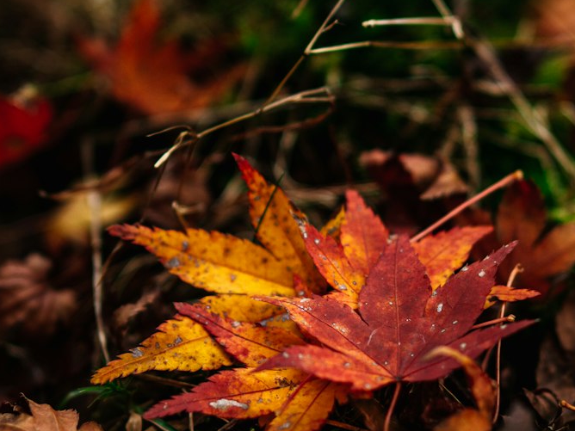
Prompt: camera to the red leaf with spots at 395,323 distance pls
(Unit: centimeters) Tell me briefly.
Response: I'd say 25.8 cm.

